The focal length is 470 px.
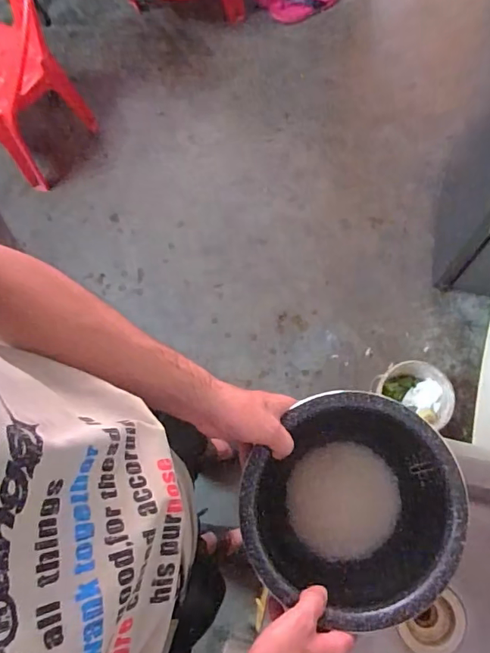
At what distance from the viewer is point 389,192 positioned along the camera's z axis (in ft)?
5.588

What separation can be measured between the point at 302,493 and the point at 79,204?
148.4 centimetres

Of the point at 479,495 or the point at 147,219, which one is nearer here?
the point at 479,495

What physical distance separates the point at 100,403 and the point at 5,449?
6.57 inches

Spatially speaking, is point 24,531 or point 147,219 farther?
point 147,219

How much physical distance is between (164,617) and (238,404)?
0.192 meters

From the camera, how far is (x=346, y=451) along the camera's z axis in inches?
23.25

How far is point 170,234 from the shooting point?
1.667m

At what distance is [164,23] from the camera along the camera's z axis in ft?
6.664

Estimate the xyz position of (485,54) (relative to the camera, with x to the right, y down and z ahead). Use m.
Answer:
(0.923, -1.024, 1.813)

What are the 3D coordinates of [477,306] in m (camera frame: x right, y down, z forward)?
(0.766, -0.059, 1.492)

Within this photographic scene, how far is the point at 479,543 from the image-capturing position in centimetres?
71.8

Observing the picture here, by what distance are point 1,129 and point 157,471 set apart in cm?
155.4

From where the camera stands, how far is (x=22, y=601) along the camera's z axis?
0.247m

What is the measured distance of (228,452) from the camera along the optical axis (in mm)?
1386

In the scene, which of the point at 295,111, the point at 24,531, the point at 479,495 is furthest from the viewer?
the point at 295,111

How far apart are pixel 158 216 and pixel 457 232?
3.323 feet

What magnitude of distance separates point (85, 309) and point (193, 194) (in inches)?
52.97

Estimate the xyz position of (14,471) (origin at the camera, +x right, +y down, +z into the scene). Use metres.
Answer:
(-0.119, 0.077, 0.253)

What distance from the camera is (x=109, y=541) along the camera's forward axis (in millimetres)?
314

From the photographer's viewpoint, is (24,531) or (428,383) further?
(428,383)

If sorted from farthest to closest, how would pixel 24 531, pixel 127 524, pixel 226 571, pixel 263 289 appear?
pixel 263 289, pixel 226 571, pixel 127 524, pixel 24 531

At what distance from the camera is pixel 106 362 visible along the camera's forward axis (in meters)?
0.445
